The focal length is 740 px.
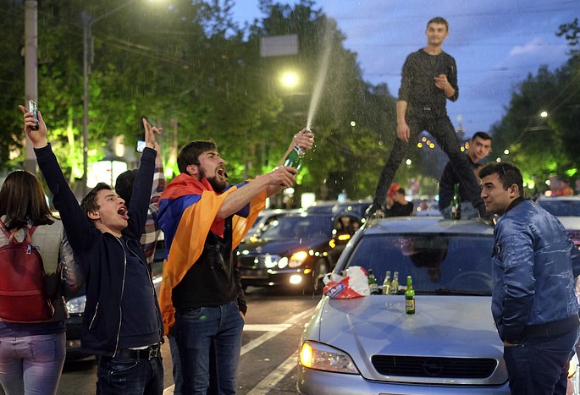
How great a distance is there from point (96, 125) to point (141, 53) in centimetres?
322

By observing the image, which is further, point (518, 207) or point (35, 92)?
point (35, 92)

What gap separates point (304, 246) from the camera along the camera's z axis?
45.5ft

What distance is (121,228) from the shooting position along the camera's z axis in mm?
3580

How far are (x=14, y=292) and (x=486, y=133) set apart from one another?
5.74m

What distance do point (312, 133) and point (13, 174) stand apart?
160 cm

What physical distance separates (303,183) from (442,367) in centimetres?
4533

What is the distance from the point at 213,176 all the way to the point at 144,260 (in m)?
0.79

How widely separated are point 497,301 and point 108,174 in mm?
21694

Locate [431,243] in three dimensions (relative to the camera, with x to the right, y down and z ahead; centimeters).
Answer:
(120, 39, 627)

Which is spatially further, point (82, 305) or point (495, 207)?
point (82, 305)

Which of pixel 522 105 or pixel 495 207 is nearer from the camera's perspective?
pixel 495 207

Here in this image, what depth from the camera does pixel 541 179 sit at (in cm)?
6510

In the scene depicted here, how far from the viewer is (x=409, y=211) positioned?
12.2m

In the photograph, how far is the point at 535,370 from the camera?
3.84 metres

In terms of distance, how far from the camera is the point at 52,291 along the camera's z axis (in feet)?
12.3

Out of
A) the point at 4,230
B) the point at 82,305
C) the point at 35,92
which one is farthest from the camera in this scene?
the point at 35,92

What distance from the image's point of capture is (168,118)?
33021mm

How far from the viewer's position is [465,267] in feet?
19.4

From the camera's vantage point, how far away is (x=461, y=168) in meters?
7.95

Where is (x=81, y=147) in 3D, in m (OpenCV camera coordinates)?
(-7.83, -1.88, 27.72)

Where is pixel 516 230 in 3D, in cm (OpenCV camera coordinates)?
(117, 17, 382)

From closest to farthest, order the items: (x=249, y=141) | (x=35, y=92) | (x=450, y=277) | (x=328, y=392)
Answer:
(x=328, y=392)
(x=450, y=277)
(x=35, y=92)
(x=249, y=141)
